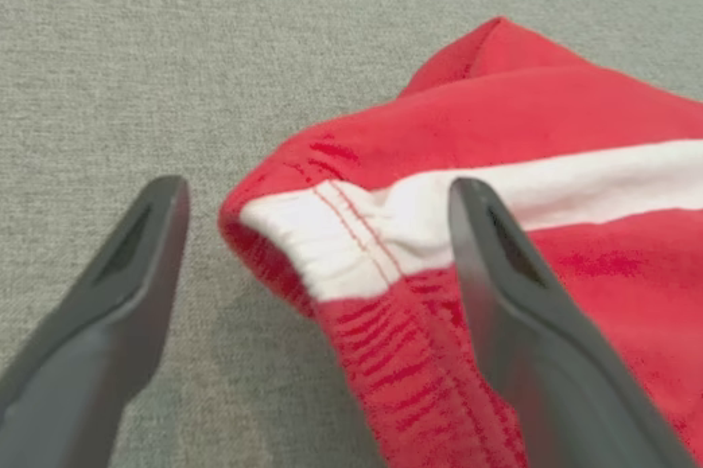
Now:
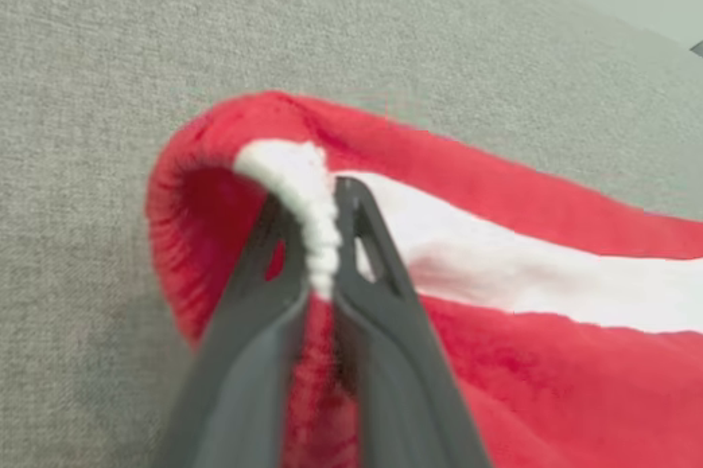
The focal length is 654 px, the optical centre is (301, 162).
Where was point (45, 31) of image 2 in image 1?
[174, 18]
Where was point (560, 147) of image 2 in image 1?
[672, 60]
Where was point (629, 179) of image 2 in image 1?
out of view
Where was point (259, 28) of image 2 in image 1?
out of view
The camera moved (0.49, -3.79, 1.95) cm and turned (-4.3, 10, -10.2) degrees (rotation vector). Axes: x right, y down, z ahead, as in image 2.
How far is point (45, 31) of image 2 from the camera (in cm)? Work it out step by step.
Same point in image 1: (174, 18)
Lens distortion: small
Corrected for the turn = (174, 18) rotated by (4.3, -10, 10.2) degrees = (81, -75)
Disparity in y = -75 - 31 = -106 px
Pixels from centre = -75 - 162 = -237 px
Depth = (focal length · move down - pixels from centre · move ahead) / disparity = (654 · (-3.79) - (-237) · 1.95) / (-106) = (-2478.66 - (-462.15)) / (-106) = -2016.51 / (-106) = 19.0 cm
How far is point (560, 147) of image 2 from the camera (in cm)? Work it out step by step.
Same point in image 1: (672, 60)
Lens distortion: small
Corrected for the turn = (672, 60) rotated by (4.3, -10, 10.2) degrees = (552, 73)
Disparity in y = 73 - 147 = -74 px
Pixels from centre = 73 - 162 = -89 px
Depth = (focal length · move down - pixels from centre · move ahead) / disparity = (654 · (-3.79) - (-89) · 1.95) / (-74) = (-2478.66 - (-173.55)) / (-74) = -2305.11 / (-74) = 31.2 cm
